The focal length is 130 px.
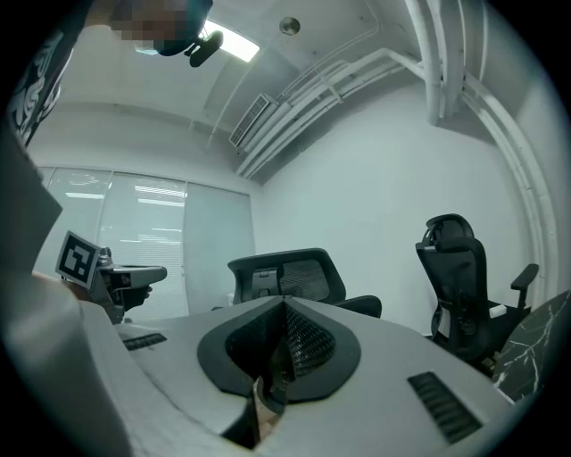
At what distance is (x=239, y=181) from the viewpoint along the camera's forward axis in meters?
2.32

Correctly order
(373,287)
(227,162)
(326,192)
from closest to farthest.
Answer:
(373,287), (326,192), (227,162)

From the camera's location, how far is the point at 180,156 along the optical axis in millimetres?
1623

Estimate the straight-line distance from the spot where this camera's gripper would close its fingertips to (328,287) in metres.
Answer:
0.27

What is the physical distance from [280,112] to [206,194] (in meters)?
1.56

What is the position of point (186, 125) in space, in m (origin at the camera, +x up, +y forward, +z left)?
(1.789, 1.711, 1.743)

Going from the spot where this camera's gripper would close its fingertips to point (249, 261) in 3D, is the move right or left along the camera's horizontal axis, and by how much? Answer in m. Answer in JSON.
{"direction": "left", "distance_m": 0.080}

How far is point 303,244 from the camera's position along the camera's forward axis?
1.81 metres

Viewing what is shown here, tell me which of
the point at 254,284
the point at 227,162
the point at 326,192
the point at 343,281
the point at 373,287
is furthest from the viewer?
the point at 227,162

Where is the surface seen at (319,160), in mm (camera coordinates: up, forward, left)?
(906, 1690, -461)

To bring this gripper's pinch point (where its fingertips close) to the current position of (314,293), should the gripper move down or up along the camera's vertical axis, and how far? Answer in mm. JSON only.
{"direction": "down", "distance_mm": 116}

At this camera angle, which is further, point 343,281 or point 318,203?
point 318,203

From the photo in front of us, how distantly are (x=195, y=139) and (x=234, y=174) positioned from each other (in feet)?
3.07

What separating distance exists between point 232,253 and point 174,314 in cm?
114.0

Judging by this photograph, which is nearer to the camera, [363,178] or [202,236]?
[363,178]

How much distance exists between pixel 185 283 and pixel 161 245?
0.56 meters

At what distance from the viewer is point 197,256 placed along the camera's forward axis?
1.57m

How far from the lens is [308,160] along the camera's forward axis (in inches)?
72.30

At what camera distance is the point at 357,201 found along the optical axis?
1.33m

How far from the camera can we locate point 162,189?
55.44 inches

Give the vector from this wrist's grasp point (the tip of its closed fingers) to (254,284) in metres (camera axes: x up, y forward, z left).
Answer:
(-0.075, 0.176, 0.063)

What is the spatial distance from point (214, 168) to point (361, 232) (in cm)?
236.5

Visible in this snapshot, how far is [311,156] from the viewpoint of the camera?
1.79 meters

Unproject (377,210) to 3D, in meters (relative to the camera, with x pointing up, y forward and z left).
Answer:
(0.165, 1.176, -0.910)

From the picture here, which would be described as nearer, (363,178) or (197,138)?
(363,178)

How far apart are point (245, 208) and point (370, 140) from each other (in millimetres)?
2073

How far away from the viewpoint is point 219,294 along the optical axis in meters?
1.62
